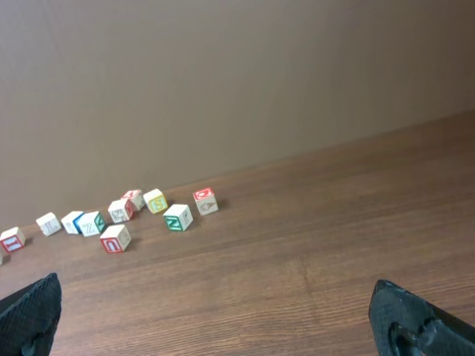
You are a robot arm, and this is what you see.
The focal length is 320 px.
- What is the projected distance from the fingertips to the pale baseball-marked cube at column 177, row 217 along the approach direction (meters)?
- 0.336m.
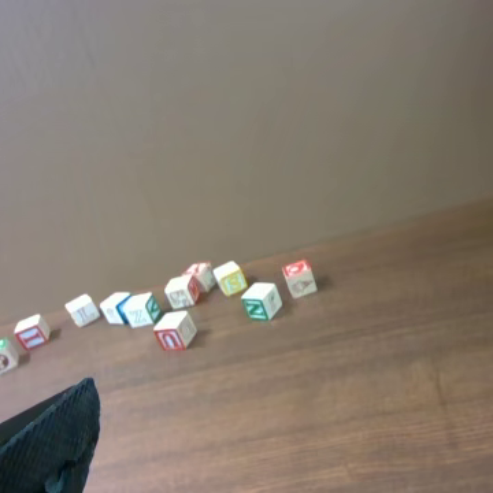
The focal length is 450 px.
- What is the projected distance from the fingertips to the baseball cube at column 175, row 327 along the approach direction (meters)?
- 0.317m.
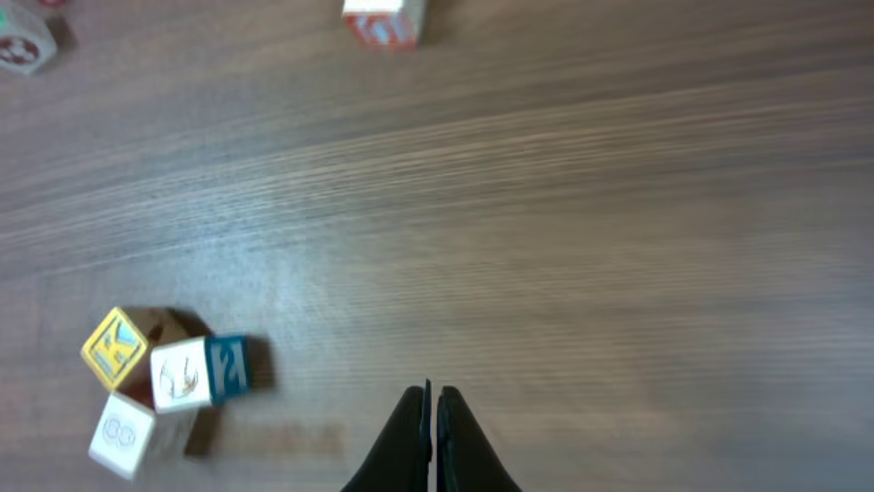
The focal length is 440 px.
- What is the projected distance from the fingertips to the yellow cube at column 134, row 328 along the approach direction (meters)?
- 0.103m.
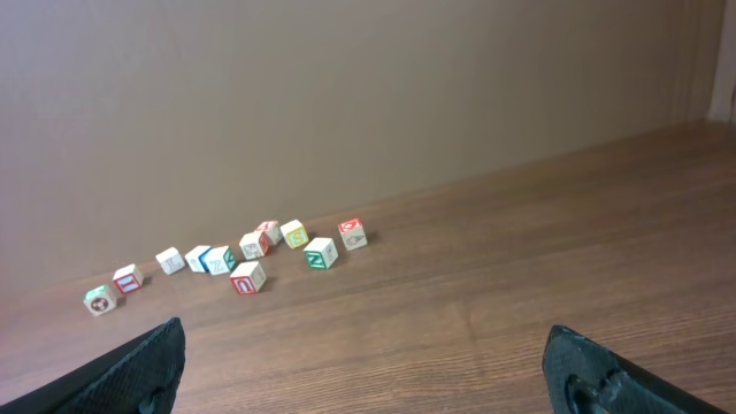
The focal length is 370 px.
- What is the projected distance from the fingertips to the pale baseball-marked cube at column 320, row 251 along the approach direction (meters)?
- 0.335m.
